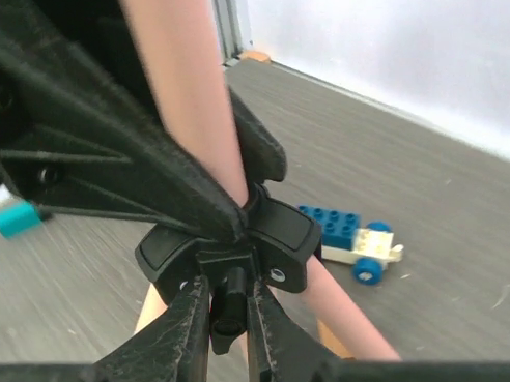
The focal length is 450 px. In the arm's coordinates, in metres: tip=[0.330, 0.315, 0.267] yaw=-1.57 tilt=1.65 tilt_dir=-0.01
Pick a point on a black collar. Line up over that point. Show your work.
Black collar: at (284, 236)
Spot straight below the gripper: (226, 291)
Error right in the picture: about 0.020 m
Error up in the picture: about 0.006 m
Picture right, in the arm's axes = (cos(yaw), sin(yaw)) = (cos(-1.57), sin(-1.57)) = (0.001, -1.000)
Picture up, in the arm's axes = (-sin(yaw), cos(yaw)) = (1.000, 0.001)
Move = error right * picture right + error up * picture up = 0.020 * (0.001, -1.000) + 0.006 * (1.000, 0.001) = (0.006, -0.020) m
Goal = tip + move = (0.330, 0.315) + (0.006, -0.020) = (0.336, 0.295) m
Distance to move = sqrt(0.006^2 + (-0.020)^2) = 0.021 m
Lined up before moving (within 0.02 m)? 0.021 >= 0.02, so no
